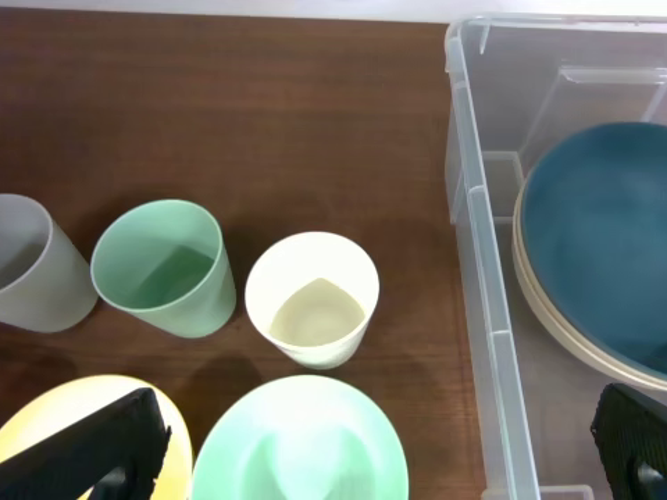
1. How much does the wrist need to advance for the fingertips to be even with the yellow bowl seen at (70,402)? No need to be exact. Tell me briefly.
Around 13 centimeters to go.
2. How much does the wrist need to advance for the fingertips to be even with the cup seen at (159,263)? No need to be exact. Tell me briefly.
Around 22 centimeters to go.
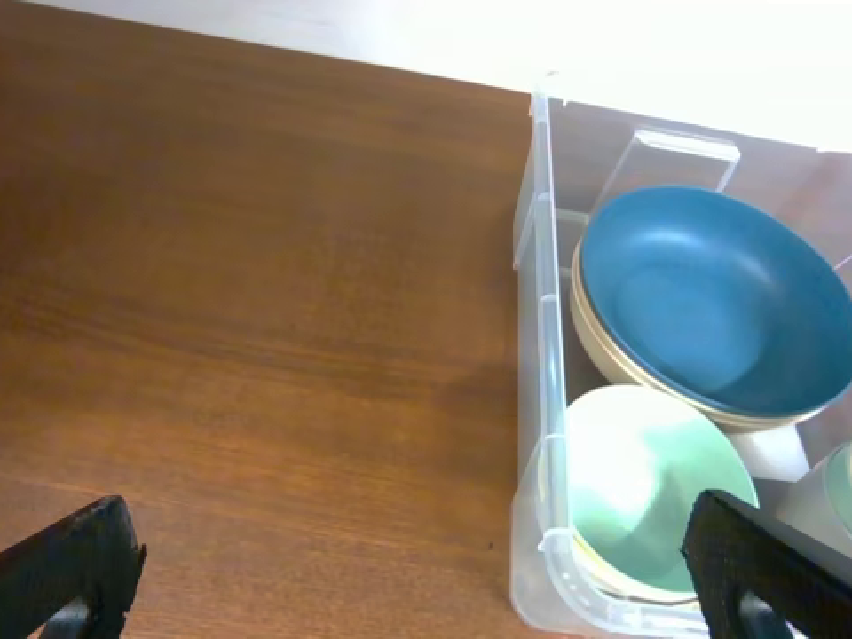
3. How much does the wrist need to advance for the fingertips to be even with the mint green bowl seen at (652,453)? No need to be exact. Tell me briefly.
Around 22 centimeters to go.
